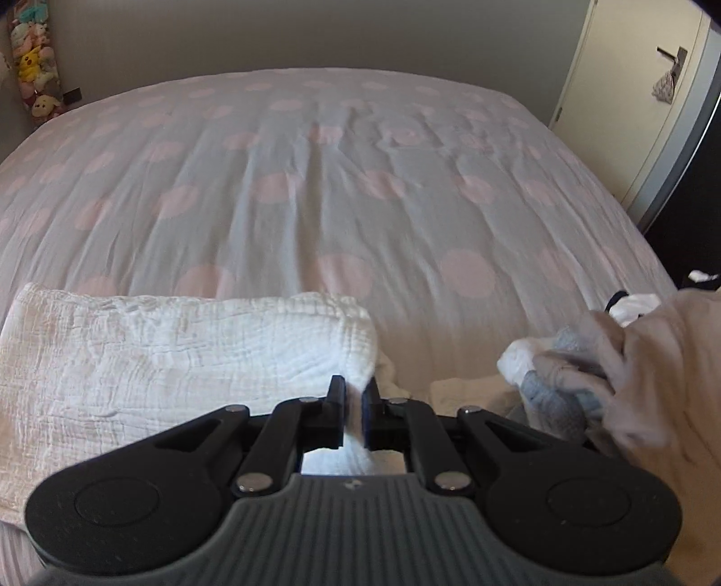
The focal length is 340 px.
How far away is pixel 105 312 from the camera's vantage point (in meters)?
0.249

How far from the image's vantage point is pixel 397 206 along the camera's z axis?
43.9 cm

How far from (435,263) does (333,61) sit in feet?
5.233

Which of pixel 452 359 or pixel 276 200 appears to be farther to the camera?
pixel 276 200

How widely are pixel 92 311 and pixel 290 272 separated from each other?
0.217 m

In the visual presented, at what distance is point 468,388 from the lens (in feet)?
0.745

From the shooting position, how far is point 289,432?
0.078 meters

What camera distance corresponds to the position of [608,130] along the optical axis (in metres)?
1.274

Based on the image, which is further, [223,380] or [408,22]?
[408,22]

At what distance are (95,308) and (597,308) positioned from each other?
59.3 cm

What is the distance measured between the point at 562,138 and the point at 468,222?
1.947 meters

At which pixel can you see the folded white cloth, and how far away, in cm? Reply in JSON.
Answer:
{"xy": [180, 356], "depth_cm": 23.0}

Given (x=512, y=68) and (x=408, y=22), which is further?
(x=512, y=68)

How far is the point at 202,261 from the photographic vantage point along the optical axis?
1.179 feet

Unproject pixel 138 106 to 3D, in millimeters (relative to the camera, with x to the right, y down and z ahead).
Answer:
(-584, -533, 655)

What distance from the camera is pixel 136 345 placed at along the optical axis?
0.771 feet

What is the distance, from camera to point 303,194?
0.438 meters

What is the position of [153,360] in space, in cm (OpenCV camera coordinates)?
(-15.7, 4.4, 22.9)
